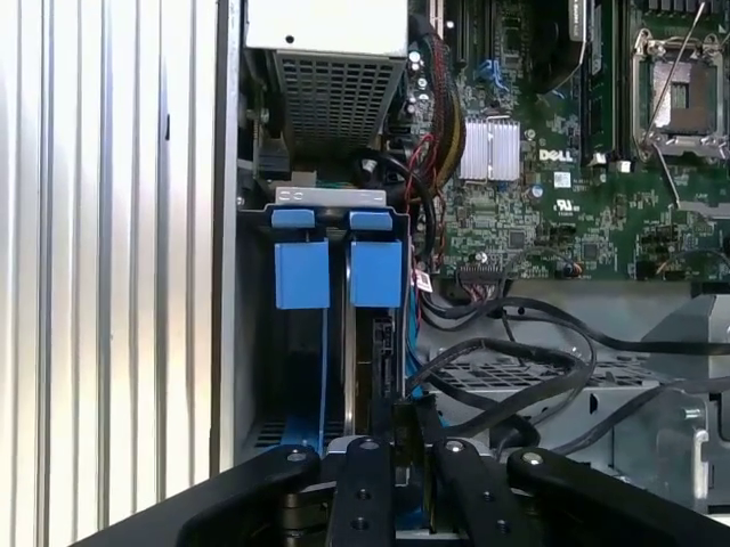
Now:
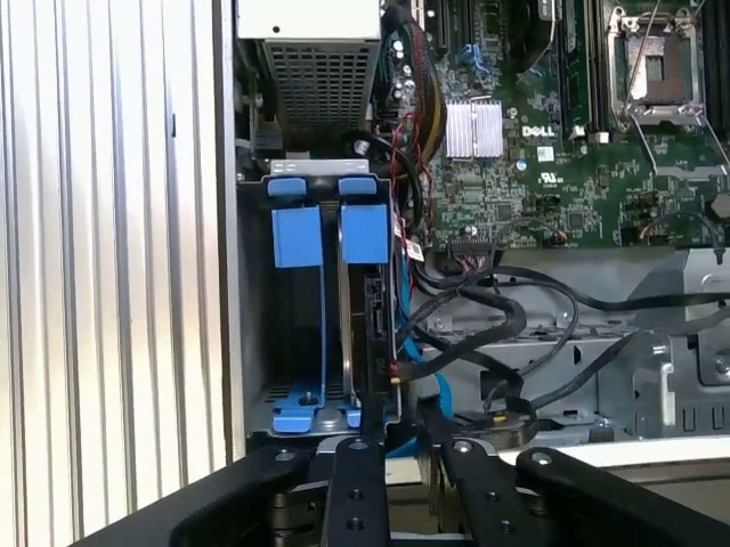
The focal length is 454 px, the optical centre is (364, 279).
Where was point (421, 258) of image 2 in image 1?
[429, 288]
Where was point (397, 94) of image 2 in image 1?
[410, 108]
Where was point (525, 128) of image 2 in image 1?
[542, 151]
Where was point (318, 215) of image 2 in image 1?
[327, 252]
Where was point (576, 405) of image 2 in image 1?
[590, 456]
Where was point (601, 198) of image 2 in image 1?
[618, 229]
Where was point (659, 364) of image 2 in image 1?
[692, 429]
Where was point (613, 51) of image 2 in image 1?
[637, 75]
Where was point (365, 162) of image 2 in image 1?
[382, 193]
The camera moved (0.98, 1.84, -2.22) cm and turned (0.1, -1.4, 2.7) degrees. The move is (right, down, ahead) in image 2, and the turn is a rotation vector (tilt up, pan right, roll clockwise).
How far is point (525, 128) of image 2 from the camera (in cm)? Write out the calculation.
Same point in image 1: (542, 151)
Lens distortion: small
With the camera's turn undone = (542, 151) rotated by (-0.1, 1.4, -2.7) degrees = (549, 142)
Shift in x = 549 - 525 = 24 px
Pixels from centre = 549 - 364 = 185 px
Depth = (focal length · move right - pixels from centre · move ahead) / shift = (454 · 0.98 - 185 · (-2.22)) / 24 = (444.92 - (-410.7)) / 24 = 855.62 / 24 = 35.7 cm
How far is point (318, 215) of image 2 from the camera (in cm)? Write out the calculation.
Same point in image 1: (327, 252)
Lens distortion: small
With the camera's turn undone = (327, 252) rotated by (-0.1, 1.4, -2.7) degrees = (337, 254)
Shift in y = 254 - 215 = 39 px
Pixels from centre = 254 - 279 = -25 px
Depth = (focal length · move down - pixels from centre · move ahead) / shift = (454 · 1.84 - (-25) · (-2.22)) / 39 = (835.36 - 55.5) / 39 = 779.86 / 39 = 20.0 cm
